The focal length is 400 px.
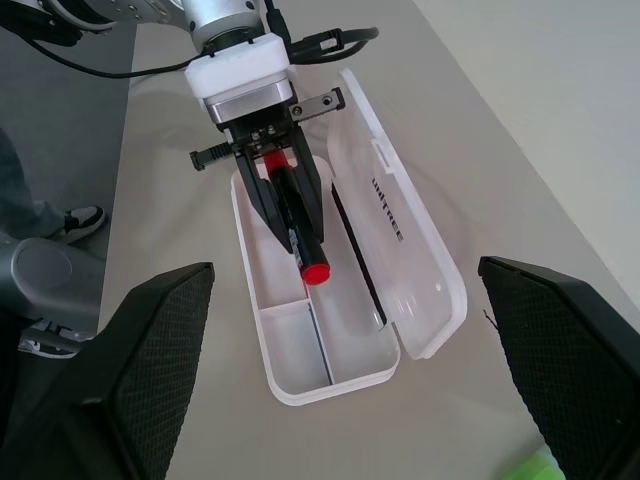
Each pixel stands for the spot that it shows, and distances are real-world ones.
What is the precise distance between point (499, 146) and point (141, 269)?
0.34 metres

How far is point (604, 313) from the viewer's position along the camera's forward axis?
0.07 meters

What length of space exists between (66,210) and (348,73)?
1120 millimetres

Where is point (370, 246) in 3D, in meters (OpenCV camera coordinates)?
(0.041, 0.005, 0.292)

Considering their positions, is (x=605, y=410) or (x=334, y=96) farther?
(x=334, y=96)

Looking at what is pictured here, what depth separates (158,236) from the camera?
0.33 m

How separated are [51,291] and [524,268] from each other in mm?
463

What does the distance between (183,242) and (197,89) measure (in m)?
0.16

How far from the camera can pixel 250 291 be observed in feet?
0.94

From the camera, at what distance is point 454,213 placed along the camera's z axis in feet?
1.09

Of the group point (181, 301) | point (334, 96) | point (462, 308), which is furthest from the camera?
point (334, 96)

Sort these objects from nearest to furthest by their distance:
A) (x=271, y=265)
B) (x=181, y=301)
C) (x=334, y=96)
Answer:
(x=181, y=301), (x=334, y=96), (x=271, y=265)

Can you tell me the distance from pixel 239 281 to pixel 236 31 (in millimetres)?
169

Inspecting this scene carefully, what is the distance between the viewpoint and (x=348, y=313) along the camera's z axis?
0.925ft

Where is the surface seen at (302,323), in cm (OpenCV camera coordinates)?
(-0.8, 5.9, 27.9)

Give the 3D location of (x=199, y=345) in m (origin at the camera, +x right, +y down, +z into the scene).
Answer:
(-0.027, 0.024, 0.092)

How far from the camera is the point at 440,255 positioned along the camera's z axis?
0.642 ft

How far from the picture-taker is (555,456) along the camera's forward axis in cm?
7.2

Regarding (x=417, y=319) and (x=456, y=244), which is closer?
(x=417, y=319)

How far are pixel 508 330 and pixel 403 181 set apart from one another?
143 millimetres

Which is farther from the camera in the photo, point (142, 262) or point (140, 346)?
point (142, 262)

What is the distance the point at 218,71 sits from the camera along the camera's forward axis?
0.595ft

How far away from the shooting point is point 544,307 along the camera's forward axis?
7.6 cm
